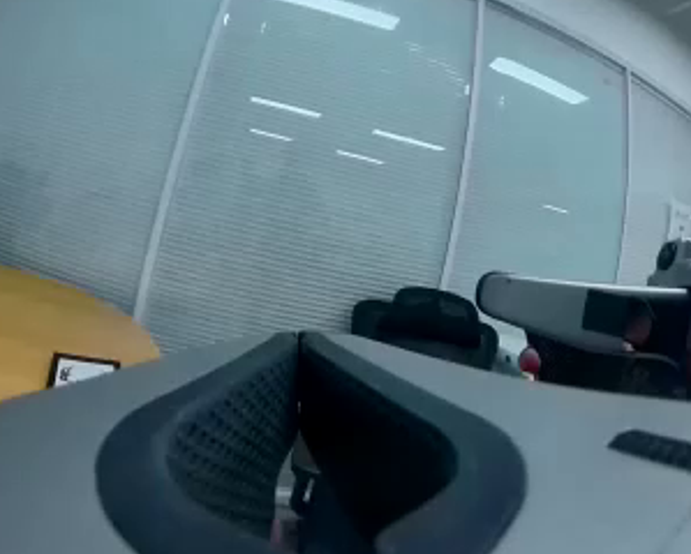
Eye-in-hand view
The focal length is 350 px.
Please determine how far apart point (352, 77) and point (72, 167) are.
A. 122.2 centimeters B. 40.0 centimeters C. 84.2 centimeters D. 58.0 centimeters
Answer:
A.
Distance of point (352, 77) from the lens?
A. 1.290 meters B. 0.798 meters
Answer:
A.
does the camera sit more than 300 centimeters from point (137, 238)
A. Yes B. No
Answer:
B.
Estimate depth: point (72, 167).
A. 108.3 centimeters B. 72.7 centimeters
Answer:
A.
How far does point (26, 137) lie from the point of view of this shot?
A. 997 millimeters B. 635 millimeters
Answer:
A.
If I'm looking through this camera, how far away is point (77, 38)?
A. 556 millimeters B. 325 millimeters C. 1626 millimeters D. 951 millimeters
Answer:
D.
